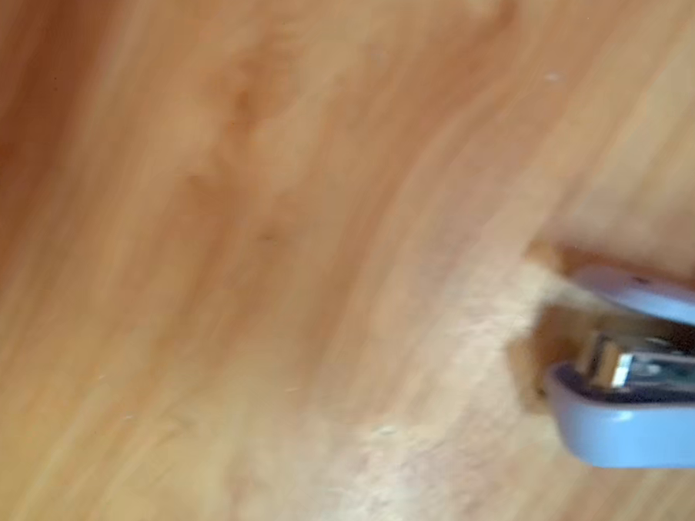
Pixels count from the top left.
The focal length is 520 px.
Input: Depth estimate for the point at 96,60, please.
(1) 12.8 cm (2) 6.2 cm
Output: (1) 12.8 cm
Input: depth from camera for the point at 452,78
(1) 13.8 cm (2) 21.3 cm
Output: (1) 13.8 cm
Input: Who is nearer to the camera, the point at 579,315 or the point at 85,121?
(1) the point at 85,121 (2) the point at 579,315
Output: (1) the point at 85,121
Input: I'd like the distance from the camera to the point at 649,332.
(1) 14.9 cm (2) 7.8 cm (3) 4.1 cm (4) 2.1 cm
Output: (1) 14.9 cm
Input: Tell me the distance from the viewpoint to the point at 61,464.
(1) 14.1 cm (2) 22.9 cm
Output: (1) 14.1 cm
Input: How far off is the point at 341,5 from whoever took this picture?
(1) 9.1 cm (2) 19.5 cm (3) 13.3 cm
Output: (3) 13.3 cm
Input: What is the true 3D distance from the point at 61,464 to the point at 579,315?
(1) 4.1 cm (2) 7.8 cm (3) 15.1 cm
Output: (3) 15.1 cm
